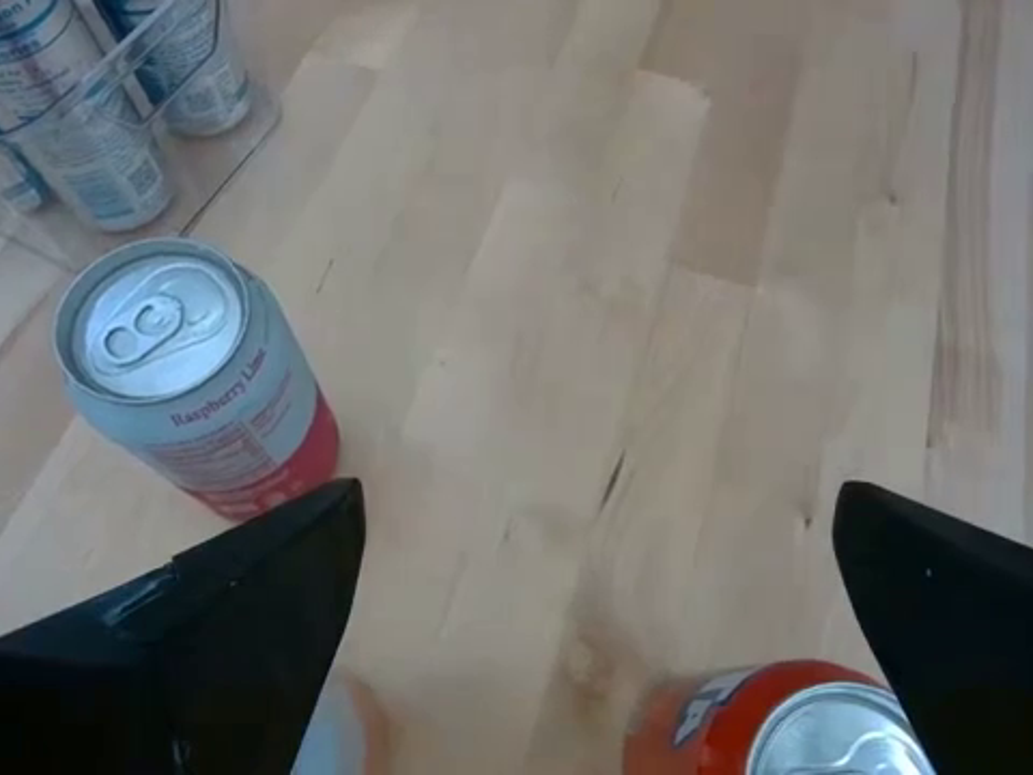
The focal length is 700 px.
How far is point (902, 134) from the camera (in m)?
0.410
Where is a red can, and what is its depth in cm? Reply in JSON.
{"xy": [782, 717], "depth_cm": 16.7}
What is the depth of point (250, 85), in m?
0.382
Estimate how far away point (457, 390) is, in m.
0.330
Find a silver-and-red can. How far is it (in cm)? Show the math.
Location: (194, 388)
Edge pixels: (97, 427), (291, 330)
Size in pixels = sqrt((291 - 97)^2 + (427 - 330)^2) = 217 px
Physical size ≈ 6.2 cm
Depth = focal length * physical size / size in pixels = 700 * 6.2 / 217 = 20.0 cm
